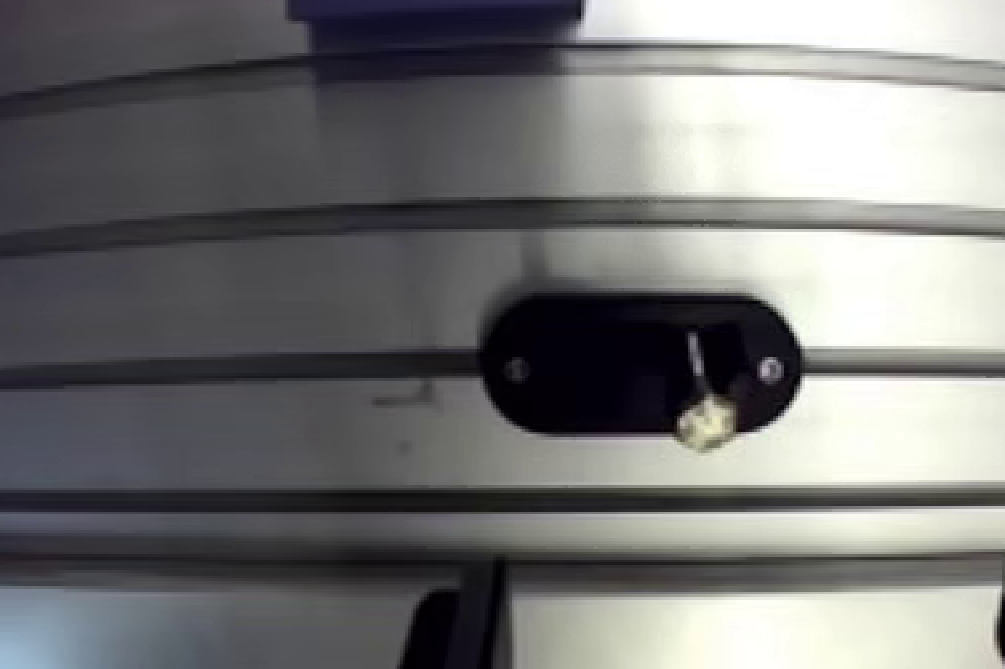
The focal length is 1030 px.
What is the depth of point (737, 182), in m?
0.315
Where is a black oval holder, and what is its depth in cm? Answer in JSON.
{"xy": [590, 358], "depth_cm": 32.4}
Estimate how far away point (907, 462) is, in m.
0.350
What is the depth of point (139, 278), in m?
0.325
